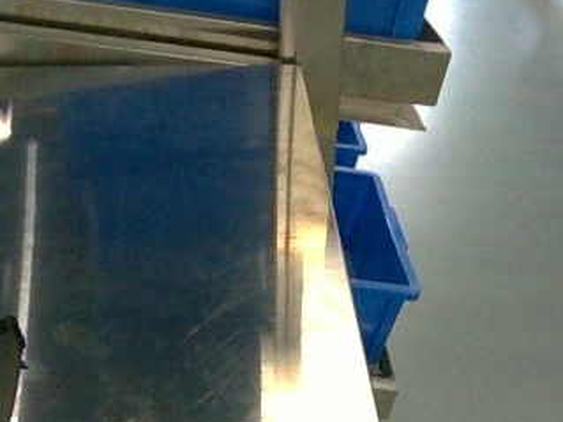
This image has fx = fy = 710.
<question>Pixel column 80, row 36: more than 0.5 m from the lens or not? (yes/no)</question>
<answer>Yes.</answer>
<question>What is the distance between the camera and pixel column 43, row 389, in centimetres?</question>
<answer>35.8</answer>
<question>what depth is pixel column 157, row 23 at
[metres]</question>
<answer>0.757</answer>
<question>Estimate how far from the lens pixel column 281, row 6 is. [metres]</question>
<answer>0.716</answer>
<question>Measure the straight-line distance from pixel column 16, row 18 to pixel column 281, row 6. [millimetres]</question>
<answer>291</answer>
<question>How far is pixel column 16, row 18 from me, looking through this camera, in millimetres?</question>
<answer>743</answer>
